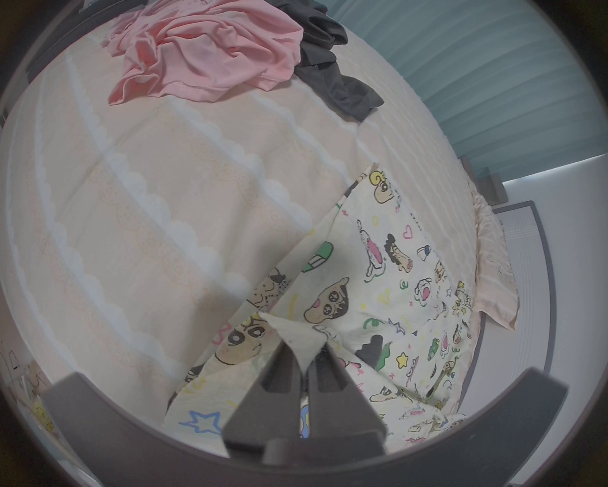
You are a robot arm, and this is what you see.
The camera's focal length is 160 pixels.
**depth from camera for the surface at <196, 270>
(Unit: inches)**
From where the picture was taken, the surface at <196, 270> is about 3.9 inches away.

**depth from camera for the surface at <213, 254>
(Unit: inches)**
From where the picture was taken, the surface at <213, 254> is about 4.2 inches away.

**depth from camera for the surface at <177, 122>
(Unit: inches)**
From where the picture was taken, the surface at <177, 122> is about 4.0 inches away.

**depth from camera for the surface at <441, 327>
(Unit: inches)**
From where the picture was taken, the surface at <441, 327> is about 9.4 inches away.

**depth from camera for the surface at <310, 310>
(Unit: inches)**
From where the picture was taken, the surface at <310, 310> is about 5.0 inches away.

